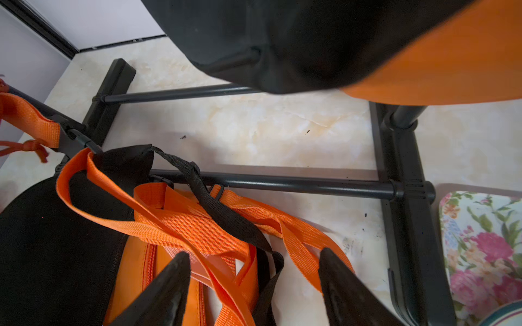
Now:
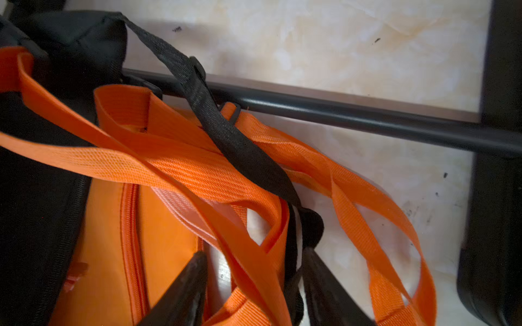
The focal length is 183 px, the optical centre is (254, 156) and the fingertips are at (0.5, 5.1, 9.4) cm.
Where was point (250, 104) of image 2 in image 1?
[230, 183]
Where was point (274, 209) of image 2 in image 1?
[246, 253]
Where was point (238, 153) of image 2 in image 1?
[222, 217]
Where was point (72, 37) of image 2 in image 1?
[122, 161]
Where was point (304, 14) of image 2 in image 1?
[262, 120]
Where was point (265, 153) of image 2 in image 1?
[241, 215]
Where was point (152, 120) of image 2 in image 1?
[167, 202]
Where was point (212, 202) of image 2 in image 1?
[206, 255]
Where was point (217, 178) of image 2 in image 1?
[209, 236]
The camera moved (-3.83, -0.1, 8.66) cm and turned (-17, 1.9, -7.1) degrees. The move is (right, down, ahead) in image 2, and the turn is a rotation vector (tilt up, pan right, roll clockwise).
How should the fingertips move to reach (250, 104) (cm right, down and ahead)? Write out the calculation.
Match in image 1: (230, 183)
Lens distortion: small
With the camera's turn undone = (230, 183) rotated by (17, -1.9, 7.1) degrees = (224, 125)
Shift in x = 224 - 250 = -26 px
Pixels from centre = 224 - 254 = -30 px
Depth = (focal length * move right - pixels from centre * move ahead) / shift = (183 * (-3.83) - (-30) * 8.66) / (-26) = (-700.89 - (-259.8)) / (-26) = -441.09 / (-26) = 17.0 cm
Right of the camera ≈ -0.3 cm
Down from the camera ≈ -4.5 cm
From the fingertips = (right, down, depth) - fingertips = (-0.3, -4.5, 17.0) - (0.5, 5.1, 9.4) = (-0.8, -9.6, 7.6) cm
Is that point where the fingertips would close? no
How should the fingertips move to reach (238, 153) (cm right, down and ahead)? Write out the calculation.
Match in image 1: (222, 217)
Lens distortion: small
With the camera's turn undone = (222, 217) rotated by (17, -1.9, 7.1) degrees = (214, 156)
Shift in x = 214 - 238 = -24 px
Pixels from centre = 214 - 254 = -40 px
Depth = (focal length * move right - pixels from centre * move ahead) / shift = (183 * (-3.83) - (-40) * 8.66) / (-24) = (-700.89 - (-346.4)) / (-24) = -354.49 / (-24) = 14.8 cm
Right of the camera = (x - centre x) * depth / focal length = (238 - 254) * 14.8 / 183 = -1.3 cm
Down from the camera = (y - centre y) * depth / focal length = (153 - 156) * 14.8 / 183 = -0.2 cm
From the fingertips = (right, down, depth) - fingertips = (-1.3, -0.2, 14.8) - (0.5, 5.1, 9.4) = (-1.8, -5.3, 5.4) cm
Is that point where the fingertips would close? no
